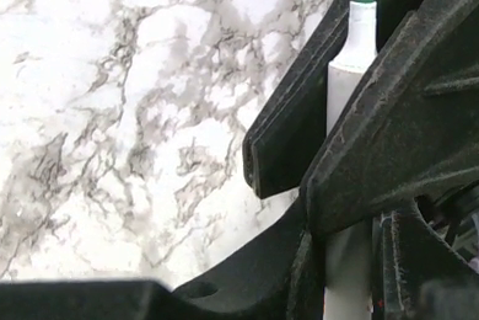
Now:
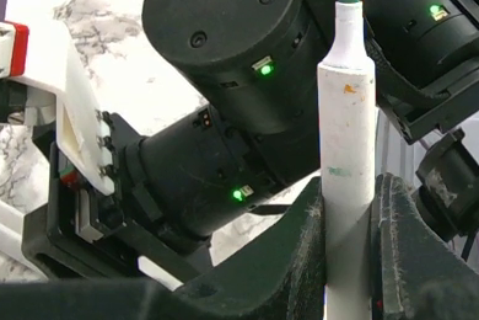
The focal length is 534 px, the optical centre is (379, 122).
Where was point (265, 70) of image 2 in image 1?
out of view
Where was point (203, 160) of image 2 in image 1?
out of view
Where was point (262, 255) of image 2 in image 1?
on the gripper
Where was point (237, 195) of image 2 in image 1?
out of view
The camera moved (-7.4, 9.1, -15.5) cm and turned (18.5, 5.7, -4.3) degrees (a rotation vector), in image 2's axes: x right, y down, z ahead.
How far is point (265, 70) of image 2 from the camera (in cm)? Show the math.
Same point in image 1: out of view, so can't triangulate
Estimated depth: about 18.4 cm
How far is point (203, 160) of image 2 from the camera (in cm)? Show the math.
Same point in image 1: out of view, so can't triangulate
Estimated depth: about 24.0 cm
